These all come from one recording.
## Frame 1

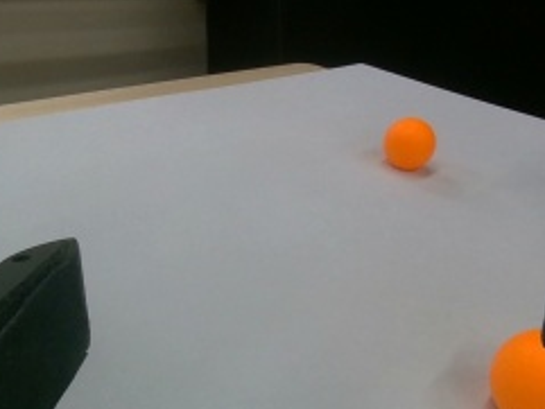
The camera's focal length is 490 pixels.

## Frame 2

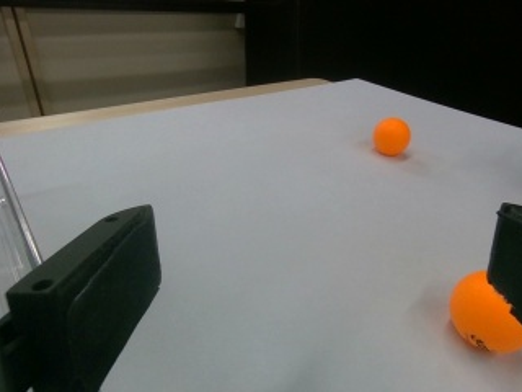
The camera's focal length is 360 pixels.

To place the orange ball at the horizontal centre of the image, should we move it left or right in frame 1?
left

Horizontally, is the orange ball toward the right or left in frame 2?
right

